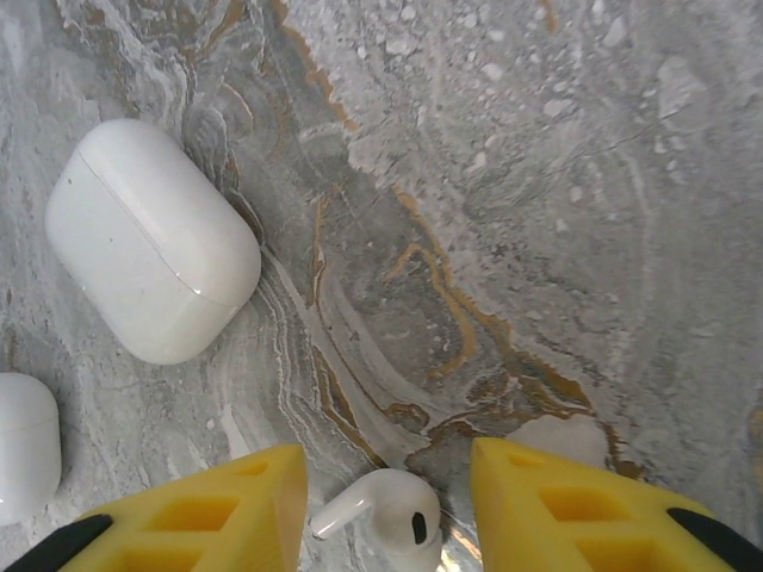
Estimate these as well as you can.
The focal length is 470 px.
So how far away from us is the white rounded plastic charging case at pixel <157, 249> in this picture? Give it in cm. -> 10.5 centimeters
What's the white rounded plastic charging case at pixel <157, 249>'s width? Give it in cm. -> 5.7 centimeters
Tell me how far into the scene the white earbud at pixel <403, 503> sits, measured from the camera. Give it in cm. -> 10.1 centimeters
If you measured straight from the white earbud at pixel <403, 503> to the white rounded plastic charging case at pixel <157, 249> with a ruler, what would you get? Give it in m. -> 0.079 meters
